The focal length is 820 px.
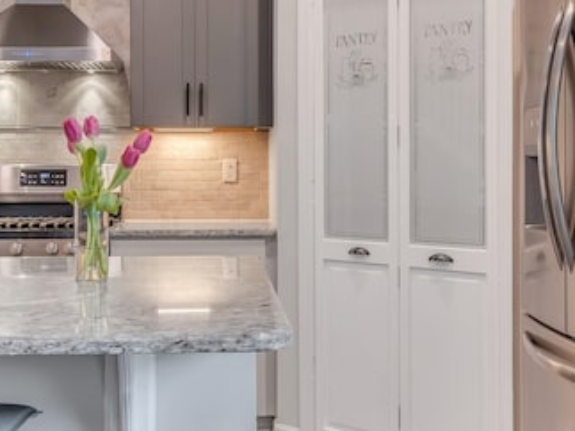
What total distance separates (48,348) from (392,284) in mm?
2208

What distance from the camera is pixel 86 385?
160 centimetres

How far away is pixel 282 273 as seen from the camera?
3559mm

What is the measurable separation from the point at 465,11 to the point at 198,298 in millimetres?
1941

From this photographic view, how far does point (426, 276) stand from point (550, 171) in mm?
1078

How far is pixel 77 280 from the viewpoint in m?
1.84

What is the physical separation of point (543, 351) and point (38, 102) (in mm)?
2857

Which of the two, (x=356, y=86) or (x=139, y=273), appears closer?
(x=139, y=273)

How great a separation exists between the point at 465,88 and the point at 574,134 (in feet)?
3.14

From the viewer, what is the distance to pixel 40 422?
1.61m

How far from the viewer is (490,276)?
300 cm

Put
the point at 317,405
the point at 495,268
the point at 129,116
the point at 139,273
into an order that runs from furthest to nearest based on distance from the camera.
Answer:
the point at 129,116 > the point at 317,405 > the point at 495,268 > the point at 139,273

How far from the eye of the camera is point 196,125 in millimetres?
3920

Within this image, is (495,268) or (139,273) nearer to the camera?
(139,273)

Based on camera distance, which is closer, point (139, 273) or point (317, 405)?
point (139, 273)

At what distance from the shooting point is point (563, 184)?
7.36 ft

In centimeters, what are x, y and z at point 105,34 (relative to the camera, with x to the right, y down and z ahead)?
(-95, -94, 417)

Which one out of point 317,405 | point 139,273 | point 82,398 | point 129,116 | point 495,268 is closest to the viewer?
point 82,398

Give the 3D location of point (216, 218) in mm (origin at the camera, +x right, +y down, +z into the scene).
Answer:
(-374, 13, 4260)

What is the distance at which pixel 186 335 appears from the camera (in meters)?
1.25

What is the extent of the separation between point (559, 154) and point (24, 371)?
1507mm

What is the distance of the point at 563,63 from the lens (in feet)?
7.12

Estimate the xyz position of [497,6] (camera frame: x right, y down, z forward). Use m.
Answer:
(0.75, -0.75, 2.95)
